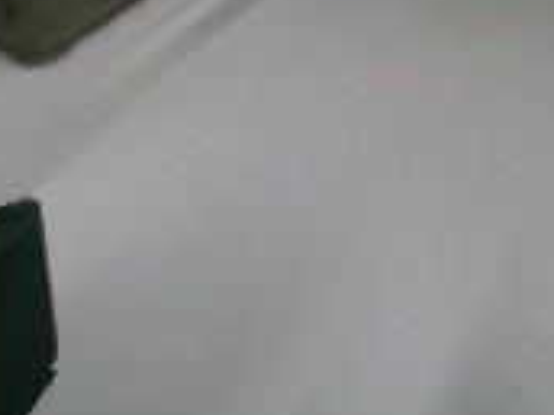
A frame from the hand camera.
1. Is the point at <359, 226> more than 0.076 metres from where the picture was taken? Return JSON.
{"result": true}
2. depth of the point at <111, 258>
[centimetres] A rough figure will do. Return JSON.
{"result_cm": 18}
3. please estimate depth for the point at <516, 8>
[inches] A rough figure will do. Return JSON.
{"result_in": 10}
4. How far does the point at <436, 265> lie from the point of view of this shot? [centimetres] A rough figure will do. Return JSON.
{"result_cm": 18}
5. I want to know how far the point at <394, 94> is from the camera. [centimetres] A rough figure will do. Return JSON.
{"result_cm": 22}
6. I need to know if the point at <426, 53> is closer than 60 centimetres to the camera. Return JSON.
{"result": true}
